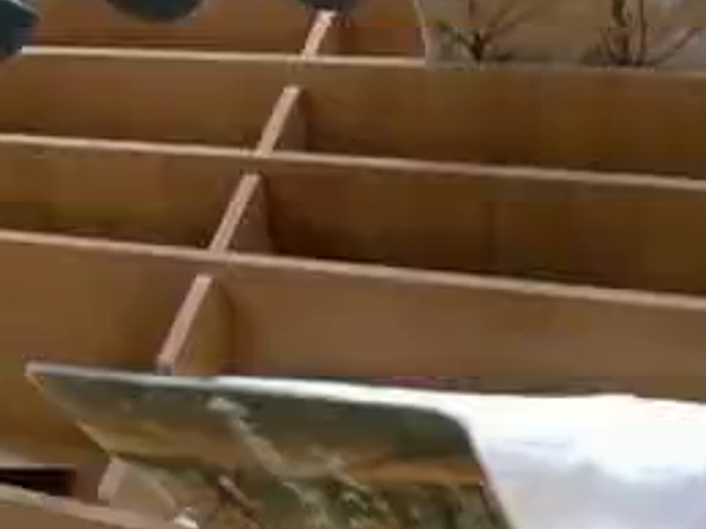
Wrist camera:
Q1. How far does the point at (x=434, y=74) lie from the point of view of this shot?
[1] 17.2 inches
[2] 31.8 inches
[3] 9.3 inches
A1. 3

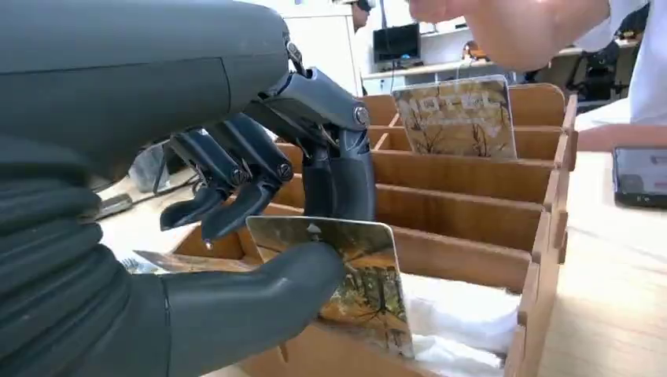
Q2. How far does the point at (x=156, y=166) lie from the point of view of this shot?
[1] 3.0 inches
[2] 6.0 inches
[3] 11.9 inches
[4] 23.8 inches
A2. 4

